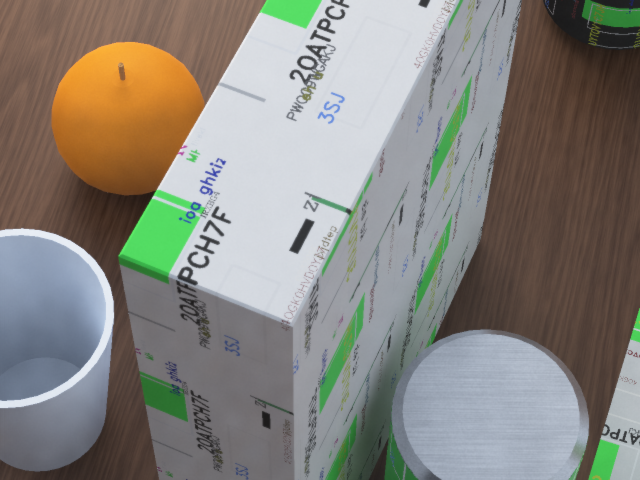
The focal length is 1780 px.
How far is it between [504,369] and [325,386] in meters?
0.118

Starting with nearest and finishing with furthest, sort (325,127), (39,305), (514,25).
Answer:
(325,127)
(514,25)
(39,305)

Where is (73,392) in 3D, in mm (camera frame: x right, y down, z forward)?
(-96, 59, 693)

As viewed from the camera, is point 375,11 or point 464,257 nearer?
point 375,11

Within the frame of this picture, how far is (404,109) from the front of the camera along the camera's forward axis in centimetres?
52.7

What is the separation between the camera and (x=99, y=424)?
0.763 metres

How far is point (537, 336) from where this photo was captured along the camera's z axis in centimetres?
80.2

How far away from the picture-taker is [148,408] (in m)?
0.588

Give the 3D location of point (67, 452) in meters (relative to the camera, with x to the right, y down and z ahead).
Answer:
(-0.107, 0.090, 0.753)

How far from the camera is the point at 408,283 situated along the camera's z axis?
2.176ft

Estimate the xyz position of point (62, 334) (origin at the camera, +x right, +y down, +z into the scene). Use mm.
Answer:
(-112, 41, 773)

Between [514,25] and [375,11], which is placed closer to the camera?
[375,11]

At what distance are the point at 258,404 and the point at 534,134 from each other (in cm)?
34.8

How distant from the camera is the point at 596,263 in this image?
0.821 meters

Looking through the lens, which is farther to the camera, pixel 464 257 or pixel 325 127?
pixel 464 257

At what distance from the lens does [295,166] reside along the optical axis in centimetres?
51.5

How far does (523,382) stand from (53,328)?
21.8 centimetres

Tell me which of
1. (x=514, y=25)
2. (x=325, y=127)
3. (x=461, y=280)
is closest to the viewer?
(x=325, y=127)

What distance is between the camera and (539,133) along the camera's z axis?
2.809ft

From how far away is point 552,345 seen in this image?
79.9 centimetres

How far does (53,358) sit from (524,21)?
0.956 ft

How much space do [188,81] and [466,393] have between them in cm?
22.2

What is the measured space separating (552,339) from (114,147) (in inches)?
8.43
